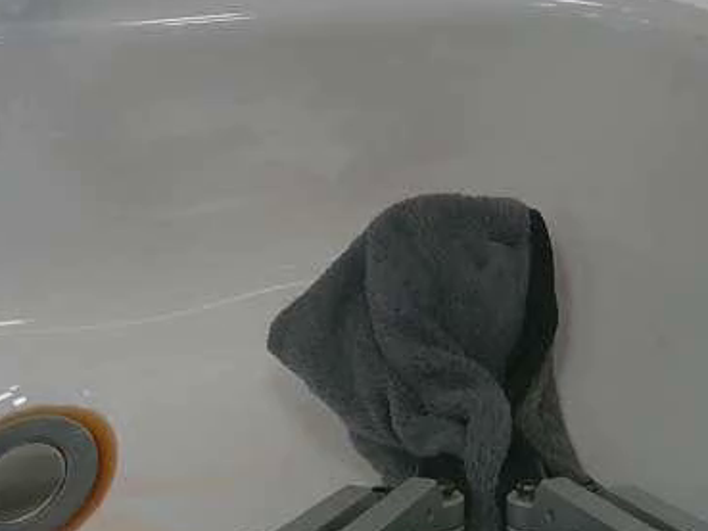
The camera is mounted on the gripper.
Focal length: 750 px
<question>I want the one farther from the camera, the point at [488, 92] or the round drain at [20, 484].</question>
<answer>the round drain at [20, 484]</answer>
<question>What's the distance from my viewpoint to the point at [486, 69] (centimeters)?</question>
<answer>23 cm</answer>
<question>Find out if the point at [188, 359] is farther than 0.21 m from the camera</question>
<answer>yes</answer>
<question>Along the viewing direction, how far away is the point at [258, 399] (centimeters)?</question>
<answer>27 cm</answer>
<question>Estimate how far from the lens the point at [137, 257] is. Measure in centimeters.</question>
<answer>29 cm</answer>
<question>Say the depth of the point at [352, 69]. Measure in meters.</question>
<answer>0.24 m</answer>
